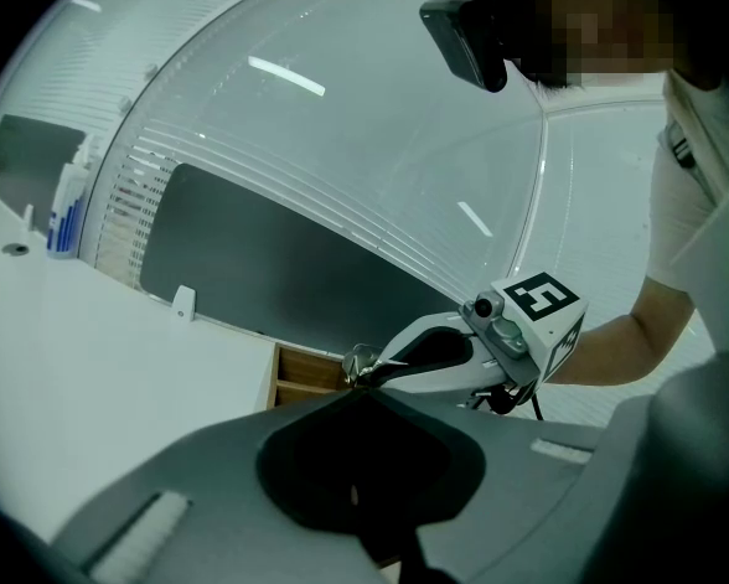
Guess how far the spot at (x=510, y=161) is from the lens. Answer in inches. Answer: 21.9 inches
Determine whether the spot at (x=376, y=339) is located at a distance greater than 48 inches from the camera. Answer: No
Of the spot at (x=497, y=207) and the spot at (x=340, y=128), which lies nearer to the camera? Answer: The spot at (x=340, y=128)
